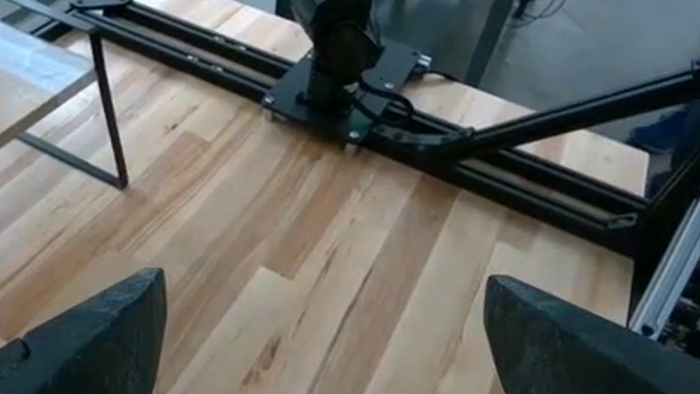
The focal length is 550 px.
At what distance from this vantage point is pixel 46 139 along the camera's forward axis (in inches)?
22.11

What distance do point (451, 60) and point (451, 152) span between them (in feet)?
5.405

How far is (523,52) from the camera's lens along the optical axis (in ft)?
7.484

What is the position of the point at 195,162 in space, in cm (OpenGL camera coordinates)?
(-16.6, 3.6, -57.6)

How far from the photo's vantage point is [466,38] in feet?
7.469

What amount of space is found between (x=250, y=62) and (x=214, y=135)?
0.135 m

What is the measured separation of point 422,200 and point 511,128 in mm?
113

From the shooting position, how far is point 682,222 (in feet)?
1.750

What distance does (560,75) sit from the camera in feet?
7.215

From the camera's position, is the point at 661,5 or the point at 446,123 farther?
the point at 661,5

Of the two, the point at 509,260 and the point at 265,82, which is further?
the point at 265,82

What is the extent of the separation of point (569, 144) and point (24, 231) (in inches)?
24.06

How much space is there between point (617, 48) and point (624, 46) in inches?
1.65

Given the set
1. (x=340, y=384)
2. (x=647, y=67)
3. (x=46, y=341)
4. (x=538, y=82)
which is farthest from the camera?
(x=647, y=67)

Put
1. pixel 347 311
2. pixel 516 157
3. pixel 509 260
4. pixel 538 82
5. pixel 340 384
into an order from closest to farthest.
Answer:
pixel 340 384, pixel 347 311, pixel 509 260, pixel 516 157, pixel 538 82

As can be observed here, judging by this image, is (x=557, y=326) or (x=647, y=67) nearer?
(x=557, y=326)

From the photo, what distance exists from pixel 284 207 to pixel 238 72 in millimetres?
213

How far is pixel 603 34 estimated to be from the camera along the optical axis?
8.087 ft

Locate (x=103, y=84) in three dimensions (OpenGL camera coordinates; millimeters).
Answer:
(-207, 95, -442)

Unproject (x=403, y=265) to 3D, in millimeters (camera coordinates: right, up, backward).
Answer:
(49, -65, -533)

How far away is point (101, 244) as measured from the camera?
0.487 metres

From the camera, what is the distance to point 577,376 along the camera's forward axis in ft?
0.272

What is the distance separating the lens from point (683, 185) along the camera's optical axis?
52.0 cm
